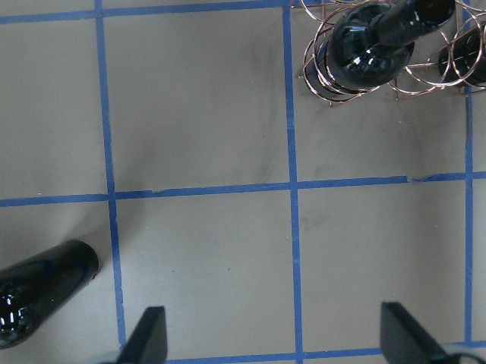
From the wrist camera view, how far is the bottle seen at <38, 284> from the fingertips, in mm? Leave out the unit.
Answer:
286
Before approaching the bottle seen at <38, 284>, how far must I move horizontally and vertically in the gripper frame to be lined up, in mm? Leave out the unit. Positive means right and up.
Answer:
(-215, -59)
